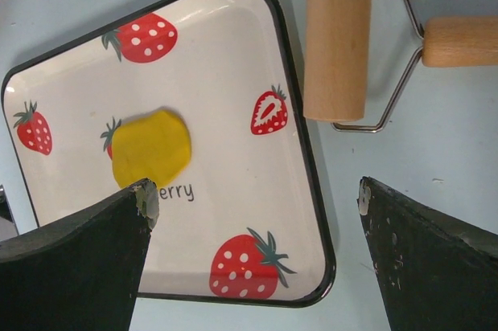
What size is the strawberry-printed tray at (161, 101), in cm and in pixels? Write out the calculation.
True size ≈ 26.7 cm
Edges: (132, 15), (196, 300)
Size in pixels = sqrt((196 - 132)^2 + (300 - 15)^2) = 292 px
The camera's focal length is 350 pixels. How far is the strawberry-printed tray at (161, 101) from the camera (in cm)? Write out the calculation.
Distance from the camera = focal length * true size / size in pixels = 350 * 26.7 / 292 = 32.0 cm
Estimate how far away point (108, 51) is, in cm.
32.9
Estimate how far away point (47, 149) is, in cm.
39.9
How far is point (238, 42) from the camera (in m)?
0.27
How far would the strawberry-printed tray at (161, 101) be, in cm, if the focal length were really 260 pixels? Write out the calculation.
Distance from the camera = focal length * true size / size in pixels = 260 * 26.7 / 292 = 23.8 cm
